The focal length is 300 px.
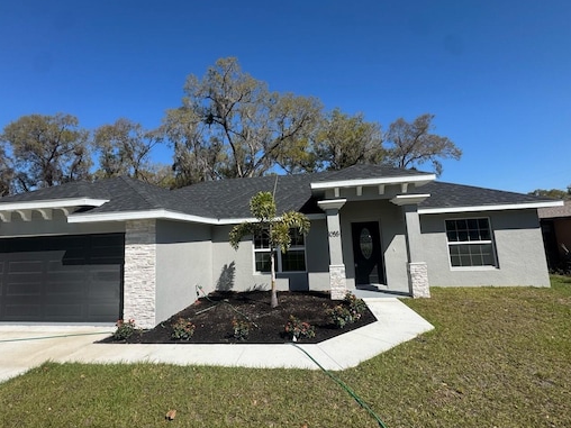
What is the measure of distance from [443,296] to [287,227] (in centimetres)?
551

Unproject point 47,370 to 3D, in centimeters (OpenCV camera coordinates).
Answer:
(-427, 277, 523)

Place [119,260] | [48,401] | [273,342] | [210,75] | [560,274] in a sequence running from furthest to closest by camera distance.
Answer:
[210,75] → [560,274] → [119,260] → [273,342] → [48,401]

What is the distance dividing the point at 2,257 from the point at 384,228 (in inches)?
488

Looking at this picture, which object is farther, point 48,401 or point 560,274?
point 560,274

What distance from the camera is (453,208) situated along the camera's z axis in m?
11.2

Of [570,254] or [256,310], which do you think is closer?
[256,310]

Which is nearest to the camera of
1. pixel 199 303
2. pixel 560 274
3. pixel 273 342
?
pixel 273 342

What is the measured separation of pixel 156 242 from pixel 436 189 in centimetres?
1115

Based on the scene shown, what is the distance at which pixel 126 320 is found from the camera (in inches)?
295

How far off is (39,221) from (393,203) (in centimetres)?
1142

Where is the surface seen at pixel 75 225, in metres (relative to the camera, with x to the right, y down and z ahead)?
(-5.97, 0.30, 8.11)

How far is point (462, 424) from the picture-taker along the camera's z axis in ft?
12.2

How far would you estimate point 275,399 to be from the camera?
422 cm

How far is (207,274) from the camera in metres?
11.0

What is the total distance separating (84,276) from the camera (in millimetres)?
8054

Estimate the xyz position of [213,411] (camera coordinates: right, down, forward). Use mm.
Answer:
(-947, 2509, 3926)

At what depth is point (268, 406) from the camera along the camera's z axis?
4.05 meters

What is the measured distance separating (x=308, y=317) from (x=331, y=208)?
145 inches

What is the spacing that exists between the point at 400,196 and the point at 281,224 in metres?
3.99

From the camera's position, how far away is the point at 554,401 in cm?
420

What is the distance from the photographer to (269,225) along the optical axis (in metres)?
9.19

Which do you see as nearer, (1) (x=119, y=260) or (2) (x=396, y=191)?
(1) (x=119, y=260)
